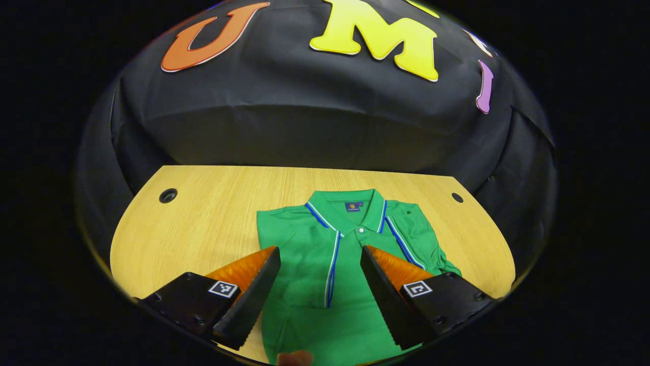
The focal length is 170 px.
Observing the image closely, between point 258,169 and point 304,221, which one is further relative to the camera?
point 258,169

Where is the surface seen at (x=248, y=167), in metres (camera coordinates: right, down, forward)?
(-0.187, -0.053, 0.371)

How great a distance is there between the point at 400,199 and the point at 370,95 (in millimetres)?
273

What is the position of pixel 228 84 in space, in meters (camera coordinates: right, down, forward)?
(-0.203, -0.247, 0.236)

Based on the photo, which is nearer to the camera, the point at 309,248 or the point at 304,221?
the point at 309,248

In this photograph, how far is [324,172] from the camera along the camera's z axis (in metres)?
0.395

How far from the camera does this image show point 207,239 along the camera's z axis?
190mm

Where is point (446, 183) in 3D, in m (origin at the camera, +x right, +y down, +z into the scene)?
(0.423, -0.010, 0.445)

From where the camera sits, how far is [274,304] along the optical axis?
0.138m

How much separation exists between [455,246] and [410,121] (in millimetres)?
346

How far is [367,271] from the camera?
11.6 centimetres

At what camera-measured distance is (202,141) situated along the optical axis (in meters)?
0.310

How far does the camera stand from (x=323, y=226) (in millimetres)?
259

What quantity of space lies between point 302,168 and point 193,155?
0.311 meters

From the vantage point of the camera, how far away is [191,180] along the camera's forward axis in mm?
294

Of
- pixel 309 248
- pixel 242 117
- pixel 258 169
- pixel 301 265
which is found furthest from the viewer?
pixel 258 169

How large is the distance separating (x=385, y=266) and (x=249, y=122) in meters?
0.372

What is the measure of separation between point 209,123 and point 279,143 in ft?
0.613

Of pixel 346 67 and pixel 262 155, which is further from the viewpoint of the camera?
pixel 262 155

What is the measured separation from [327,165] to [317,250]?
0.256m

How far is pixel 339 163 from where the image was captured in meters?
0.414

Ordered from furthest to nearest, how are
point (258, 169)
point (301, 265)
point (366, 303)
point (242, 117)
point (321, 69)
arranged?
point (258, 169) → point (242, 117) → point (321, 69) → point (301, 265) → point (366, 303)

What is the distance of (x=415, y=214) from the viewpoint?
28.8cm
